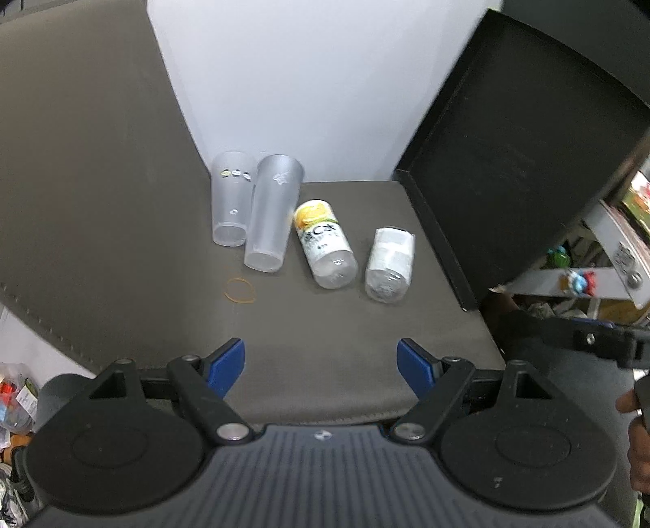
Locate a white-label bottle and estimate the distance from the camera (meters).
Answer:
(389, 260), 0.402 meters

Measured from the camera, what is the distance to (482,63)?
0.386m

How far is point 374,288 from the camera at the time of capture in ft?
1.356

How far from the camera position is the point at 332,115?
493 millimetres

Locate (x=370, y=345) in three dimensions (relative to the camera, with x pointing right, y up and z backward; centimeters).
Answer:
(6.2, -9.0, -38.6)

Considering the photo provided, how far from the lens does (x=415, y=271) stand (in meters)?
0.472

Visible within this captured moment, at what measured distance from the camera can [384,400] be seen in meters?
0.341

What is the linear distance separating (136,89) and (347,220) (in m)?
0.385

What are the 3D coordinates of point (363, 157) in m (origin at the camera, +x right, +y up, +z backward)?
(0.083, 0.240, -0.584)

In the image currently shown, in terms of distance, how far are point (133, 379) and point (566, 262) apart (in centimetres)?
48.7

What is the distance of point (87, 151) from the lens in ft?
0.556

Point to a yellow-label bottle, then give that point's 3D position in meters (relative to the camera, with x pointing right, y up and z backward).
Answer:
(325,243), at (0.003, 0.043, -0.409)

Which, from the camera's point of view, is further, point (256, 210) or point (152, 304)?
point (256, 210)

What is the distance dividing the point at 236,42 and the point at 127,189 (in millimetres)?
304

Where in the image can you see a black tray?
[507,182]

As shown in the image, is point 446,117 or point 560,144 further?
point 446,117

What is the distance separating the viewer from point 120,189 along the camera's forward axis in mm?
219

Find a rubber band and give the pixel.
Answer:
(240, 291)

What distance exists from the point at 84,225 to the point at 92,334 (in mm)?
78

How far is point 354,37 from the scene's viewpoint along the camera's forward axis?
37.3 centimetres

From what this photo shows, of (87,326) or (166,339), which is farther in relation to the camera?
(166,339)
